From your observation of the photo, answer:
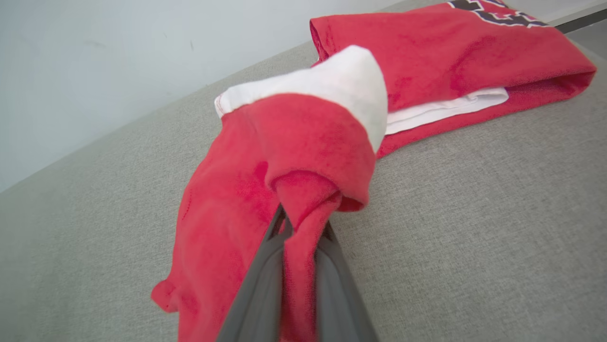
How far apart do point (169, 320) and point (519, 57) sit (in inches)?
14.10

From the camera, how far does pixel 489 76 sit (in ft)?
0.592

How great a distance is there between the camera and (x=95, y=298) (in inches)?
9.16

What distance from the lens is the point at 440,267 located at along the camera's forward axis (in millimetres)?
149

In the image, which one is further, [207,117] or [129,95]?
[129,95]

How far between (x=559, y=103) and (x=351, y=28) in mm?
184

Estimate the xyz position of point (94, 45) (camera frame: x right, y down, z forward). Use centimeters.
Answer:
(-41.3, -28.6, 44.4)

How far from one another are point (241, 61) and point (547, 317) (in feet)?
1.966

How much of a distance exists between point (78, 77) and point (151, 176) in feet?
1.370

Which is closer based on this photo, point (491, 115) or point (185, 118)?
point (491, 115)

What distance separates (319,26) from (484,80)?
0.148 meters

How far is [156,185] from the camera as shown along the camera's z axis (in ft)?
0.917

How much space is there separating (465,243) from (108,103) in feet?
2.402

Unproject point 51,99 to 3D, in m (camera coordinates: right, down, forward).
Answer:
(-0.578, -0.206, 0.509)

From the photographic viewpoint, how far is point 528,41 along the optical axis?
0.585 ft

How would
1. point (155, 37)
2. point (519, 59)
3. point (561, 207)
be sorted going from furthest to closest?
1. point (155, 37)
2. point (519, 59)
3. point (561, 207)

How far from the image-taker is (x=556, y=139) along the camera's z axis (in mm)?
163

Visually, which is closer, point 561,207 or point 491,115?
point 561,207

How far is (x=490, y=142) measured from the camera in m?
0.178

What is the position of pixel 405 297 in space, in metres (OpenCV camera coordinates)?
(0.066, 0.069, 0.147)

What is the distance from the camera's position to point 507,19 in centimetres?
19.3

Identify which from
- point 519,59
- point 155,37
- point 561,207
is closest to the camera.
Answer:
point 561,207

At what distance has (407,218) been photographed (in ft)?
0.553
